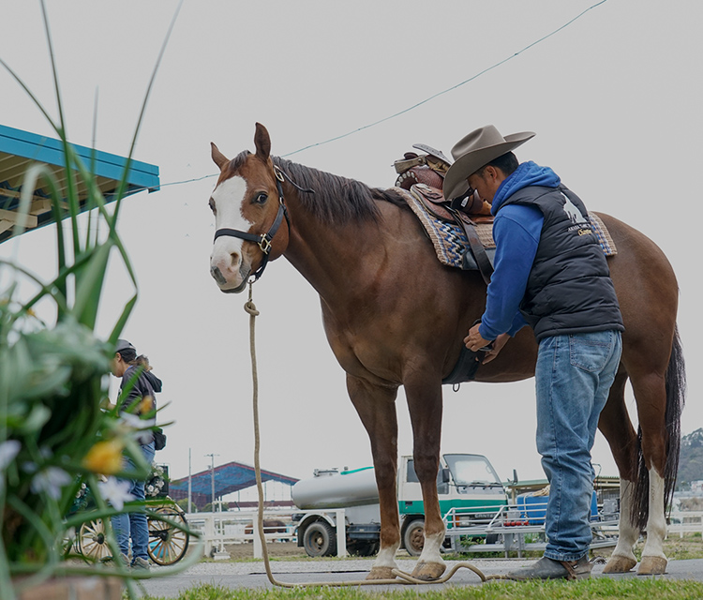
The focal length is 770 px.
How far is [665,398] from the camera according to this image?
5113mm

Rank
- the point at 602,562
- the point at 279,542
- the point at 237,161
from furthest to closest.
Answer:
the point at 279,542 → the point at 602,562 → the point at 237,161

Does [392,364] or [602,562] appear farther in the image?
[602,562]

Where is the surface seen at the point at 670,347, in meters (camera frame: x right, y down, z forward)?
(2.11, 0.31, 5.10)

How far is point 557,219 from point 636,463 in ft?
7.32

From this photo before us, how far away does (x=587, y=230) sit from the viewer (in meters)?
3.97

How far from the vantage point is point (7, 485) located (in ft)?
3.42

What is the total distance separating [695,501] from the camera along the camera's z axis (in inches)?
1670

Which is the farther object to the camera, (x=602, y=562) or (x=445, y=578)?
(x=602, y=562)

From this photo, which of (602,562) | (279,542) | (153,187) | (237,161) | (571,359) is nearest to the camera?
(571,359)

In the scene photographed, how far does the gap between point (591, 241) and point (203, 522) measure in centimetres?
1560

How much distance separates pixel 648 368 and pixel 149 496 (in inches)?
215

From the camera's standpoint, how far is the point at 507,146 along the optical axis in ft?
14.0

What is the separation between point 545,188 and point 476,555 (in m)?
12.0

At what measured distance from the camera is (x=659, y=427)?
16.1 feet

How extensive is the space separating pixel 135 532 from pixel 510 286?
16.0ft

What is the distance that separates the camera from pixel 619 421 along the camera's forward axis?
558 cm

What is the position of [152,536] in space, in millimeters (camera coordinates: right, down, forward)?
(-2384, 2833, 9227)

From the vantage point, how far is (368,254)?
190 inches

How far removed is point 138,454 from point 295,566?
24.9 ft

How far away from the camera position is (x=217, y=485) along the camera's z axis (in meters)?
55.1

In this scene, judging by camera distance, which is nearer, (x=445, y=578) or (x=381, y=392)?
(x=445, y=578)

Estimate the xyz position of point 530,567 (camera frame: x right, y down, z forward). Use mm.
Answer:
(884, 1325, 3816)
